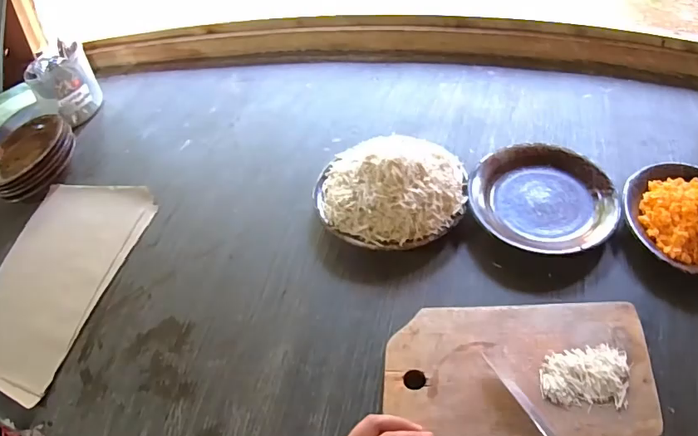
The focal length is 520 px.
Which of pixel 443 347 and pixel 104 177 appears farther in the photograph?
pixel 104 177

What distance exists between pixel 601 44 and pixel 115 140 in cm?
90.0

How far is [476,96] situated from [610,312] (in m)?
0.44

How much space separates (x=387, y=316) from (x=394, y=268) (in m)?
0.06

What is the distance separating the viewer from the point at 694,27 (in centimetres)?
285.2

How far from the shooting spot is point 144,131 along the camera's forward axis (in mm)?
885

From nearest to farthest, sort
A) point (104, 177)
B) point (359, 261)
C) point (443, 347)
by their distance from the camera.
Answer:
point (443, 347)
point (359, 261)
point (104, 177)

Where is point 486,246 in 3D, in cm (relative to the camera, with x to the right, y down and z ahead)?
(16.1, 3.3, 58.6)

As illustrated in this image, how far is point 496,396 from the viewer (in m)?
0.44

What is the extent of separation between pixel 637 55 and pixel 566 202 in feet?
1.33

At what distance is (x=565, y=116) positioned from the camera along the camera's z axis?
0.73 metres

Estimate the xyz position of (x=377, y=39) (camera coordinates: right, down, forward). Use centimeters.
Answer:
(4.9, -34.2, 94.6)

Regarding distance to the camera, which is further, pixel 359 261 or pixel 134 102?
pixel 134 102

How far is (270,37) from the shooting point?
99.0 centimetres

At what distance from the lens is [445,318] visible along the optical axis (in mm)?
510

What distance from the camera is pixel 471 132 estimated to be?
2.406ft

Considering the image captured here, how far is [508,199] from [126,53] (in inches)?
37.36

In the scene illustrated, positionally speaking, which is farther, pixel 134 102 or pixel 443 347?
pixel 134 102

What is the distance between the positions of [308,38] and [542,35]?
446 millimetres

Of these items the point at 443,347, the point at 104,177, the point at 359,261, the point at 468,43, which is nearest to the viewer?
the point at 443,347

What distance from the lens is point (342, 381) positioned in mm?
498

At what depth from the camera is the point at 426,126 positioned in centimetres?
75.9

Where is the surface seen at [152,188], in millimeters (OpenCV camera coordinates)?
(-308, -47, 765)
